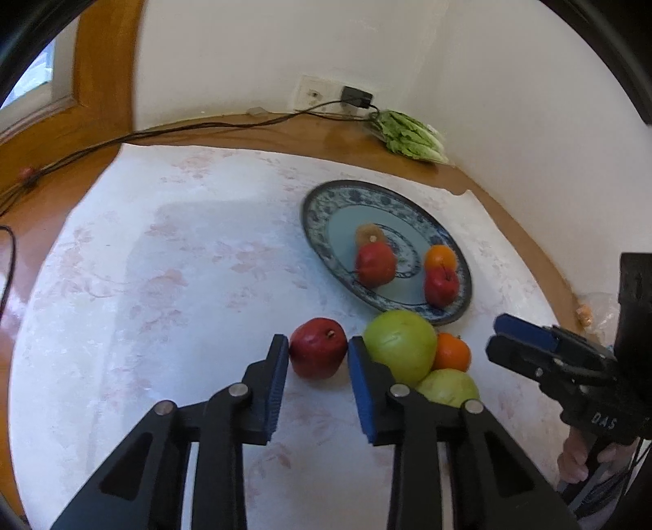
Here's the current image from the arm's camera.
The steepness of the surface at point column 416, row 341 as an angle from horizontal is 16°.
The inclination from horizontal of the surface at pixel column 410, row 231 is 5°.
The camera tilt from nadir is 46°.
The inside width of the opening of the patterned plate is 16.3 cm.
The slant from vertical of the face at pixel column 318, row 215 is 65°.
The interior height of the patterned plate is 1.4 cm.
